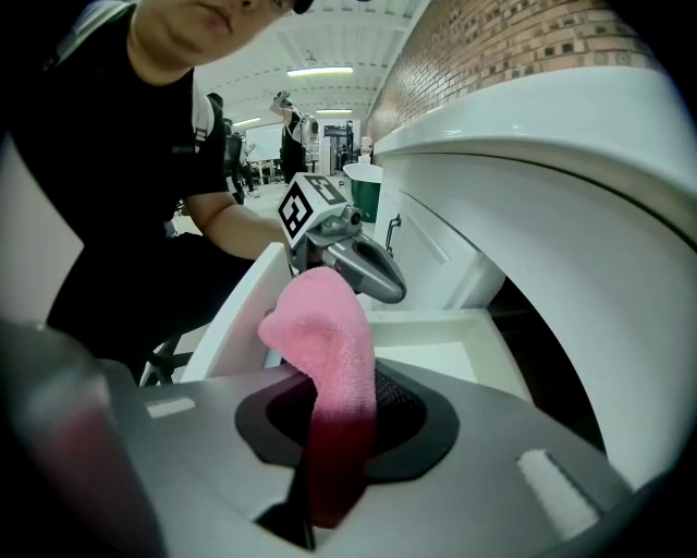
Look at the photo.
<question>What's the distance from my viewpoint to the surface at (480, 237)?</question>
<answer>Approximately 138mm.</answer>
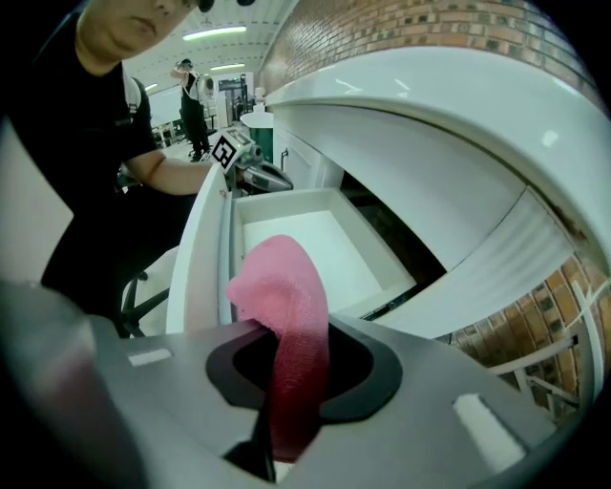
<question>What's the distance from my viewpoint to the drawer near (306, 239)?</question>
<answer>Approximately 291mm.</answer>
